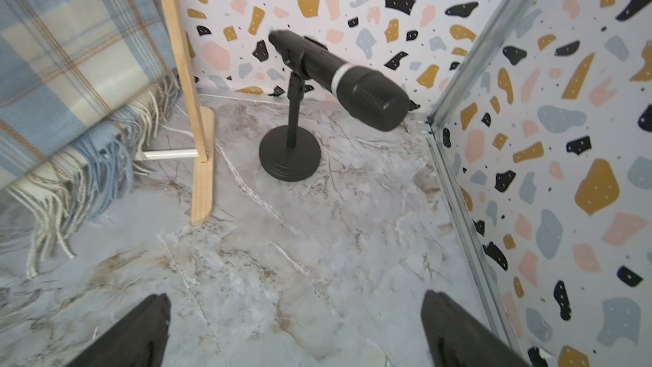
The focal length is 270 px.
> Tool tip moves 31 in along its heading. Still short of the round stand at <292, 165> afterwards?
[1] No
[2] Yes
[1] No
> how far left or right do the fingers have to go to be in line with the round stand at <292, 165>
left: 0.6 in
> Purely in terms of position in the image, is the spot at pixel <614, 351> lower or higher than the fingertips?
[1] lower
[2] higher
[1] lower
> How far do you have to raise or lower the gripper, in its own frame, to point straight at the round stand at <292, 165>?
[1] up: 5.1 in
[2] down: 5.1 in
[2] down: 5.1 in
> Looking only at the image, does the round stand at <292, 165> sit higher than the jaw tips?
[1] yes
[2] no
[1] yes
